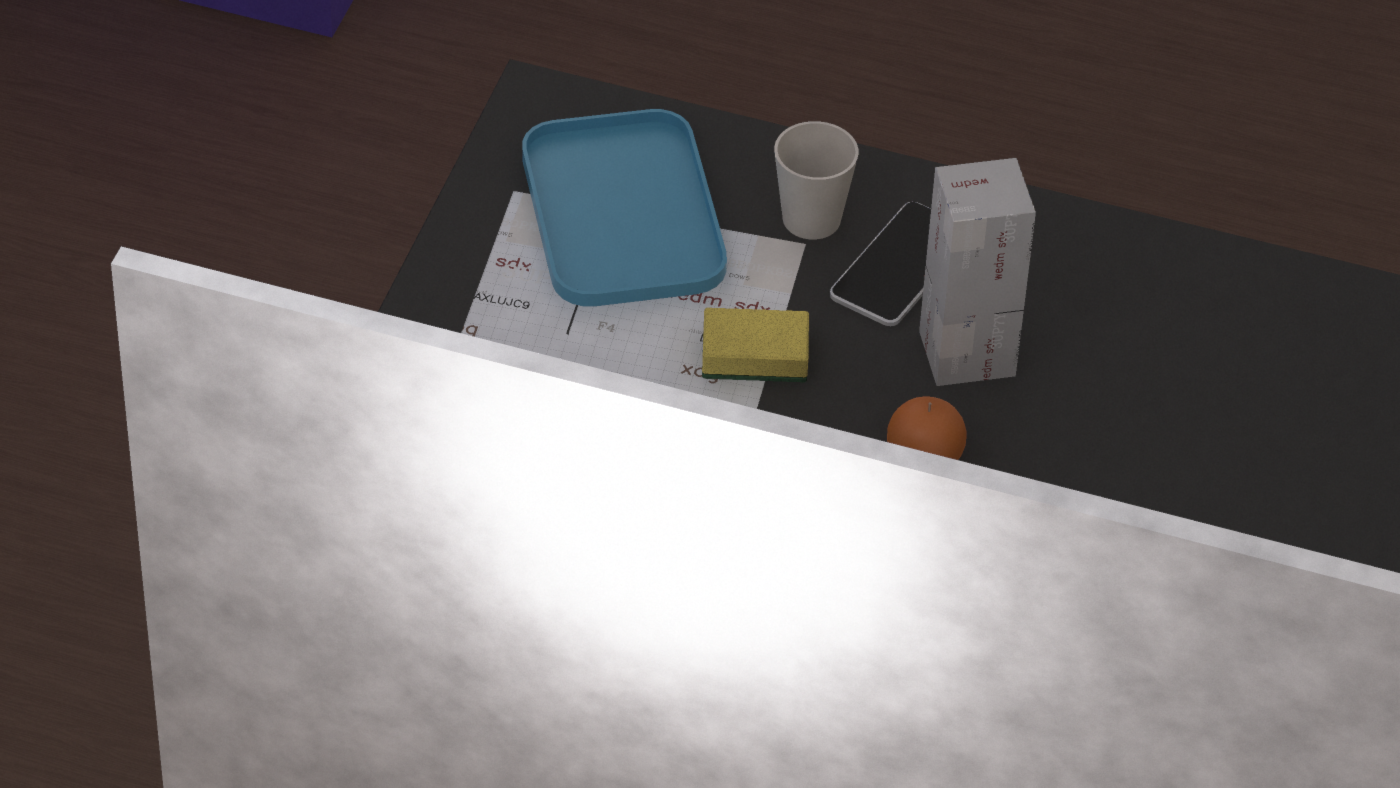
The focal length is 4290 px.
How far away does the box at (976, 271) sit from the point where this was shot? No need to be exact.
3.9 m, roughly.
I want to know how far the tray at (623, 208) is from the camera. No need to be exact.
4.2 m, roughly.
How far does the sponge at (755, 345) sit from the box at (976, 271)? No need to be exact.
I'd say 0.2 m.
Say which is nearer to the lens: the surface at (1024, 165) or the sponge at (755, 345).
The sponge at (755, 345), by the look of it.
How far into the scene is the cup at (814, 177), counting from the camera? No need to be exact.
Approximately 4.1 m.
